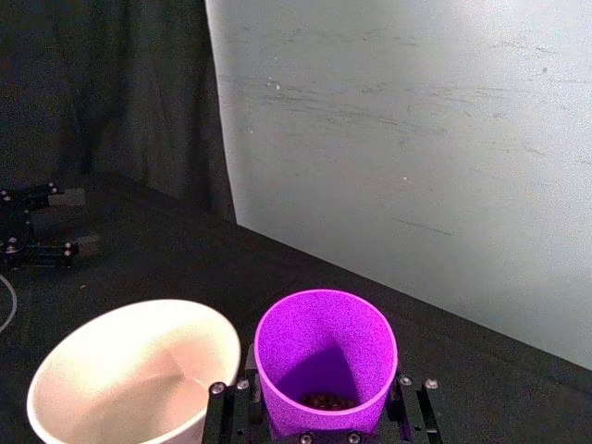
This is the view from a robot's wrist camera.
In this image, which is closer: the cup seen at (324, 357) or pixel (185, 361)? Reply in plain English. Closer: the cup seen at (324, 357)
How long would a straight line from pixel (474, 368) to pixel (511, 261) be? Reply in plain English. Straight line: 36.7 centimeters.
Looking at this photo, what's the depth of pixel (24, 216)? Reply in plain English. I'd estimate 35.1 centimeters.
Relative to the camera, is the pale bowl seen at (129, 379) farther off than pixel (511, 261)? True or false? false
Tell me if pixel (474, 368) is beyond 81 centimeters from the camera. True or false? false
how far apart the cup seen at (324, 357) and the pale bowl seen at (129, 379)
Reply in plain English. Best guess: 21.5 centimeters.
Please tell me whether pixel (449, 65) or pixel (367, 388) is farther from the camera. Reply in plain English. My answer is pixel (449, 65).
